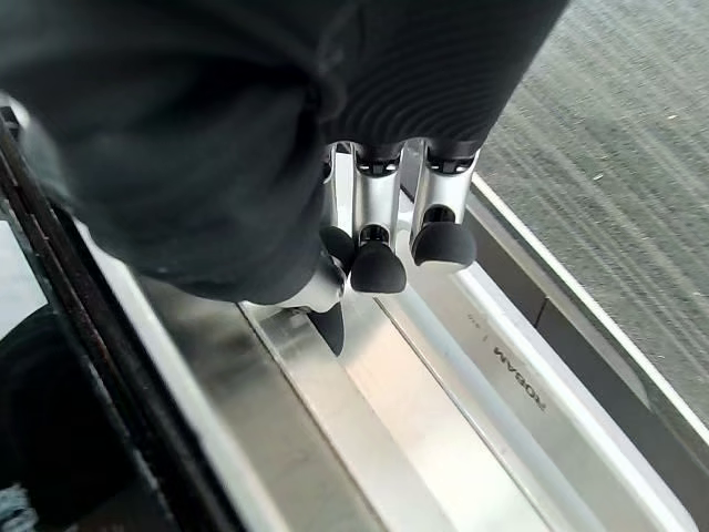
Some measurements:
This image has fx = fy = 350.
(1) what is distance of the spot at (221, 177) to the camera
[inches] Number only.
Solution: 2.0
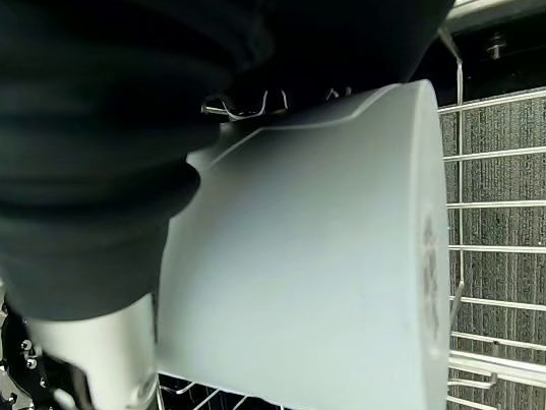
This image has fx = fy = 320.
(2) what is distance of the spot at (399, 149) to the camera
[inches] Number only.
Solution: 2.9
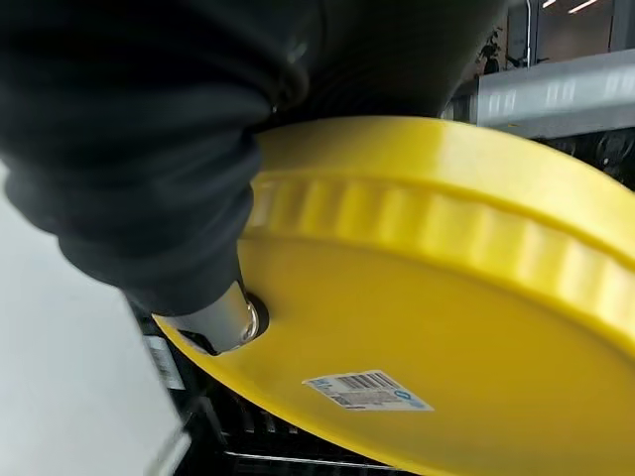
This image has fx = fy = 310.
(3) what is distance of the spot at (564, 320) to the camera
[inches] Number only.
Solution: 2.8
